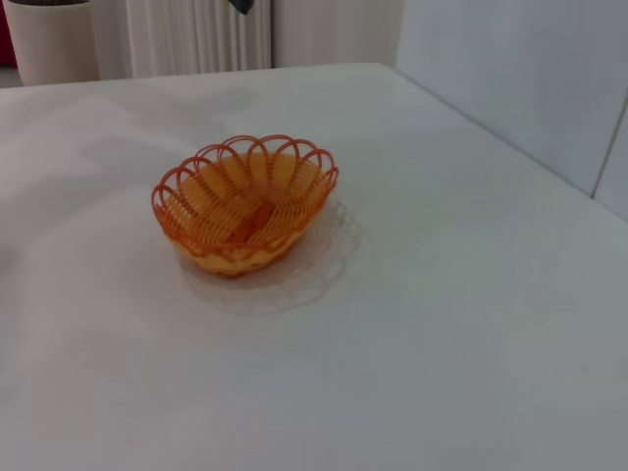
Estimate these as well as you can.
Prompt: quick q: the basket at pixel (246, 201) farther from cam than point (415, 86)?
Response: No.

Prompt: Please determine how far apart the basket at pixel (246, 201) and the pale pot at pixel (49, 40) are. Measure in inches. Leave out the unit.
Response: 42.1

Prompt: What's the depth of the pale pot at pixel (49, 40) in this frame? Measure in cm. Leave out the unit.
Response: 132.3

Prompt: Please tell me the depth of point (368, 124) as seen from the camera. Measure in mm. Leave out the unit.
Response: 666

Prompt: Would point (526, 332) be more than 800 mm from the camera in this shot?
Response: No.

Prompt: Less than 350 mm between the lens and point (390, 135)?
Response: No.

